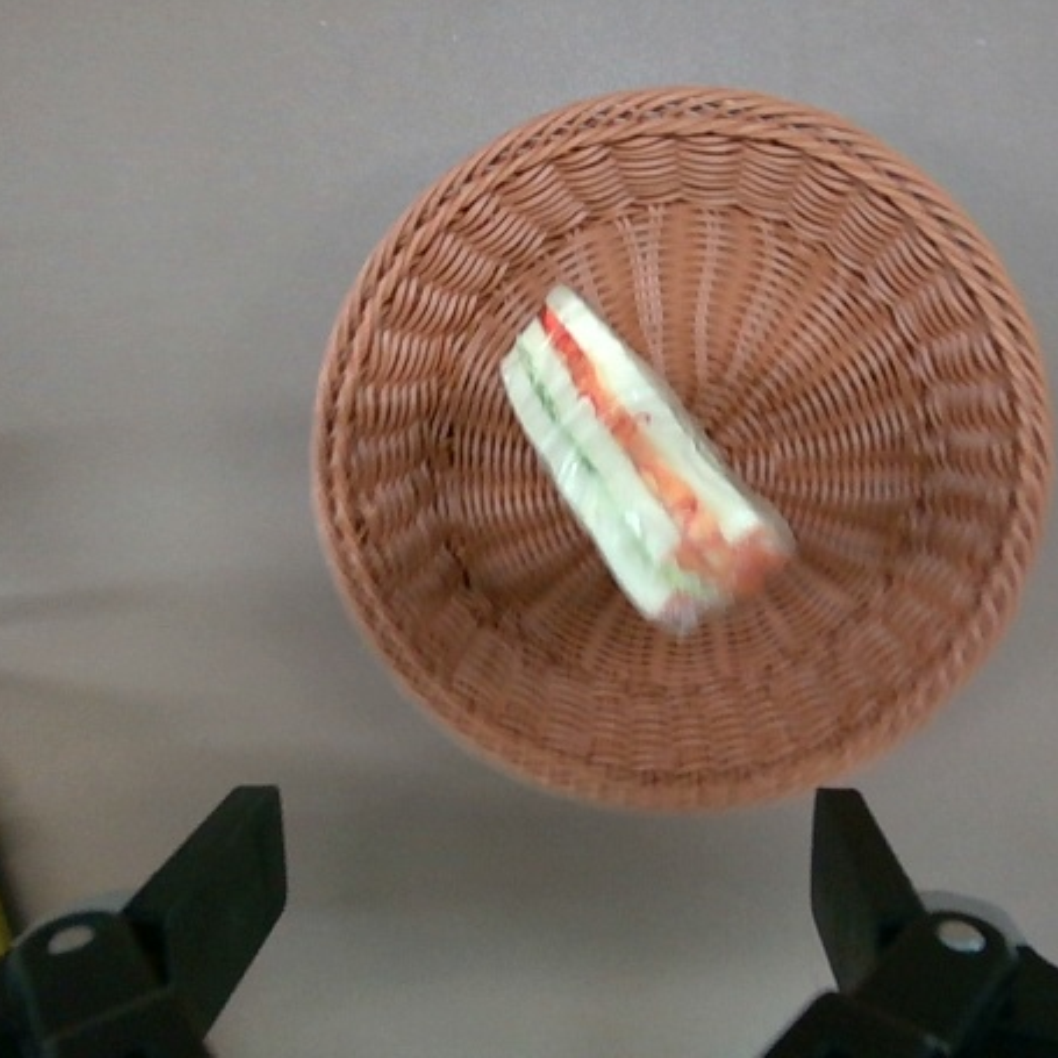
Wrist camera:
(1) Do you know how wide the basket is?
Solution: 0.290m
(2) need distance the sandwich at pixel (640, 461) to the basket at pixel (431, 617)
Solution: 0.143m
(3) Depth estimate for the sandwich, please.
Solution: 0.308m
